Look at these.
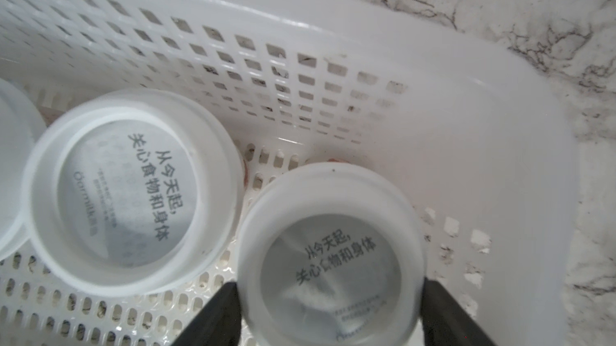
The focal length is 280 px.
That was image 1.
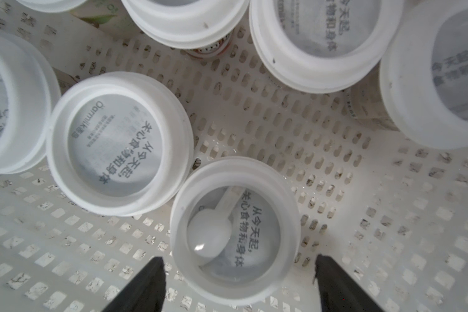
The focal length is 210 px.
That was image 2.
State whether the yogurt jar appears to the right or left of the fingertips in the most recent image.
left
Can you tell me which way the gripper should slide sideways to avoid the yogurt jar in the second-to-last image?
right
